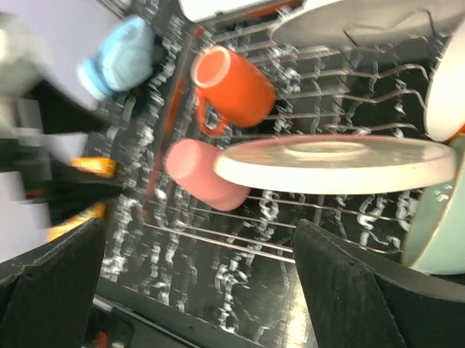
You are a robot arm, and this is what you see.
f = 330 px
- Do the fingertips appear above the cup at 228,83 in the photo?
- No.
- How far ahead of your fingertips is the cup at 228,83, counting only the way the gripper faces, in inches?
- 11.1 inches or so.
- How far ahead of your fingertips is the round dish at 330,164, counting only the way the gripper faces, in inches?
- 3.3 inches or so.
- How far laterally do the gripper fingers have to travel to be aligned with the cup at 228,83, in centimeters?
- Probably 3.9 centimeters to the right.
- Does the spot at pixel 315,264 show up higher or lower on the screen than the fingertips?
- The spot at pixel 315,264 is lower in the photo.
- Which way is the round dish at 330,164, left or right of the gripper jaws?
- The answer is right.
